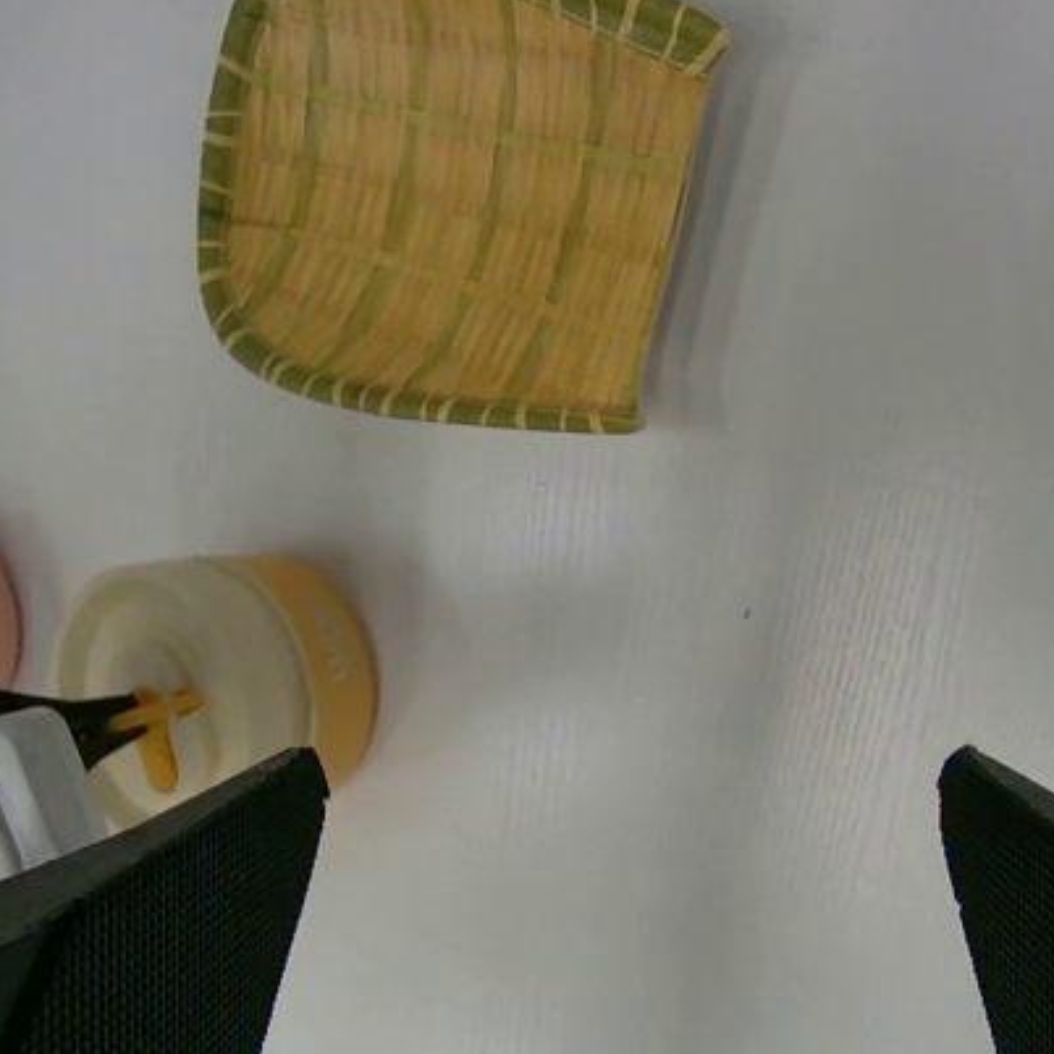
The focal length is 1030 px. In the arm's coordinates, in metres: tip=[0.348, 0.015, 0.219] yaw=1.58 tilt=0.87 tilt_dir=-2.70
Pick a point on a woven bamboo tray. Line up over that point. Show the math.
Woven bamboo tray: at (444, 171)
Going straight down, the gripper lands at: (912, 631)
Offset right in the image: about -0.178 m
Offset up in the image: about 0.164 m
Image right, in the arm's axes = (cos(yaw), sin(yaw)) = (cos(1.58), sin(1.58)) = (-0.009, 1.000)
Image up, in the arm's axes = (-sin(yaw), cos(yaw)) = (-1.000, -0.009)
Move = offset right * image right + offset up * image up = -0.178 * (-0.009, 1.000) + 0.164 * (-1.000, -0.009) = (-0.162, -0.179) m
Target = tip + move = (0.348, 0.015) + (-0.162, -0.179) = (0.186, -0.164) m
Length of the move = sqrt((-0.162)^2 + (-0.179)^2) = 0.241 m
Lined up already (within 0.02 m)? 0.241 >= 0.02, so no
